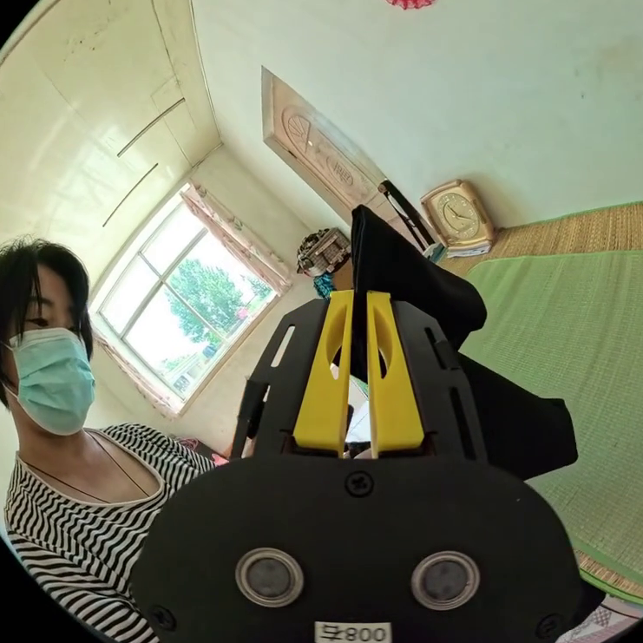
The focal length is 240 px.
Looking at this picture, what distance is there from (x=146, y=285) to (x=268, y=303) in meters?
2.049

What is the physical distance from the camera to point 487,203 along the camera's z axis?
0.821 meters

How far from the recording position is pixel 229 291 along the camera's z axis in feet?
11.436

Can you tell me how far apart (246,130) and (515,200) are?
2.556 m

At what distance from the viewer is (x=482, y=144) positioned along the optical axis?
0.615 meters

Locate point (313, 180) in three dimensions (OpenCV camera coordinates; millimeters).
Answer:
(-113, -1357, 2135)

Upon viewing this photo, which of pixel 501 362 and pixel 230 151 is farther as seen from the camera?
pixel 230 151

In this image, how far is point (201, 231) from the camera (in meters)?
3.277

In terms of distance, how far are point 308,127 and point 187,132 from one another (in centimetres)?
187.6

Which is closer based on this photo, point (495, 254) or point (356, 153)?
point (495, 254)

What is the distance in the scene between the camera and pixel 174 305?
3438 mm

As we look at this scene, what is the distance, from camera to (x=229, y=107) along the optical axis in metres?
1.803

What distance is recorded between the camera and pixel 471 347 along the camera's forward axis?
67.1 centimetres

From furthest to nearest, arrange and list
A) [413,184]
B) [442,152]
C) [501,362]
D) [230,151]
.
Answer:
1. [230,151]
2. [413,184]
3. [442,152]
4. [501,362]

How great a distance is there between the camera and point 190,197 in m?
2.979

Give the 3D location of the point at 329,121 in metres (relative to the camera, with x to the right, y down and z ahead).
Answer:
(0.002, -1.221, 1.185)

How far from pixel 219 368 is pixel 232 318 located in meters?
0.796

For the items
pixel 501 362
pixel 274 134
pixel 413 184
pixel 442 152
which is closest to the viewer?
pixel 501 362

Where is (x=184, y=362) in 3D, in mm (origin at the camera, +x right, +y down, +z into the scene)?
(-2199, 672, 3603)

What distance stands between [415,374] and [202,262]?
12.617 feet

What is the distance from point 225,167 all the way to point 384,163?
2.817 meters

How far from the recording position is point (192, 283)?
3402 mm

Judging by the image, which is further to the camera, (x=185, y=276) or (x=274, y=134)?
(x=185, y=276)
